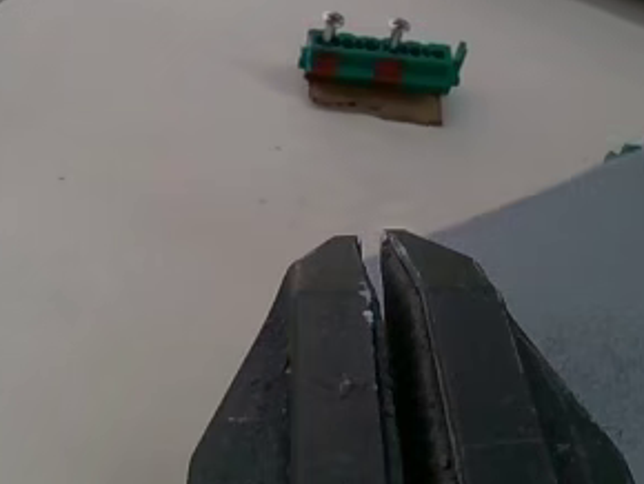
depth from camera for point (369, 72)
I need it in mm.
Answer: 254 mm
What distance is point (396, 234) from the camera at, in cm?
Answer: 9.1 cm
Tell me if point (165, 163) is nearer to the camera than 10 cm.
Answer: nope
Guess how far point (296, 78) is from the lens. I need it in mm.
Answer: 260 mm
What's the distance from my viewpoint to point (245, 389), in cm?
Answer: 7.1 cm
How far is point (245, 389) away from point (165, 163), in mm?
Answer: 167 mm
